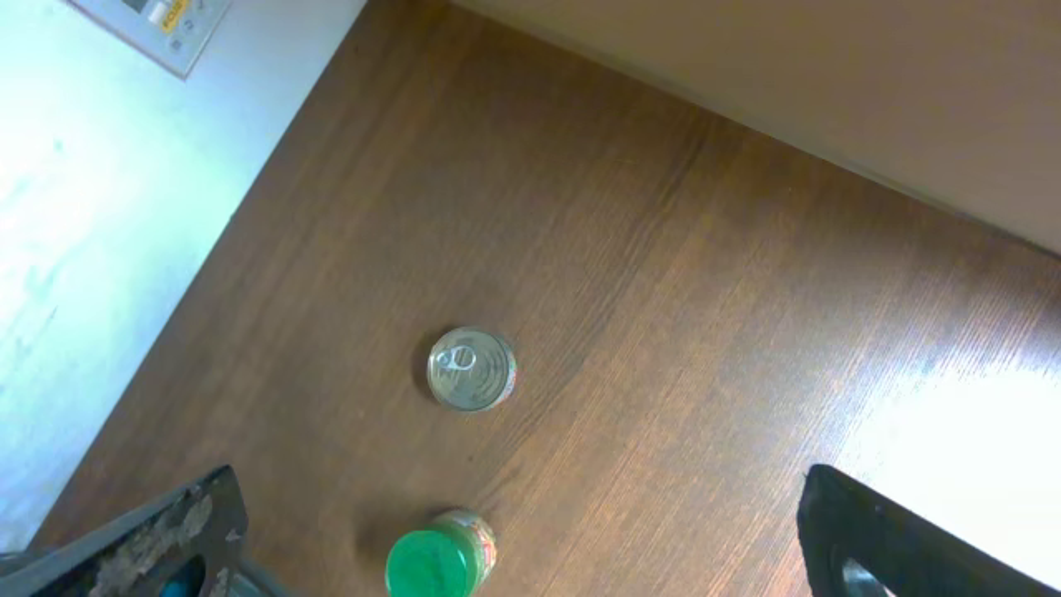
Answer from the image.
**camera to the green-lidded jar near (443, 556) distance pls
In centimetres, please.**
Its depth is about 39.9 cm.

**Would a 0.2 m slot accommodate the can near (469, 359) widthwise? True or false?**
True.

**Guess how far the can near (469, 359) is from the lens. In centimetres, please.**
47.6 cm from the camera.

